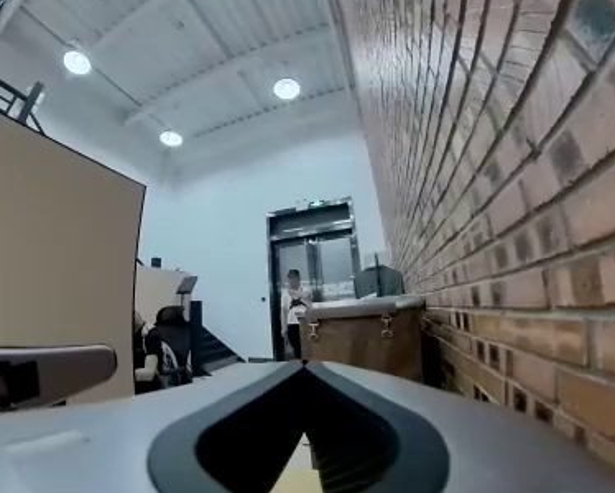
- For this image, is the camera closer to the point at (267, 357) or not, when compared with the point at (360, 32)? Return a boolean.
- False
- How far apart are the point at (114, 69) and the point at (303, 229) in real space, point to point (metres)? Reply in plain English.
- The point at (114, 69) and the point at (303, 229) are 5.25 metres apart.
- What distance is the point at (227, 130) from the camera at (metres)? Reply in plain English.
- The range from the camera to the point at (227, 130) is 6.03 metres.
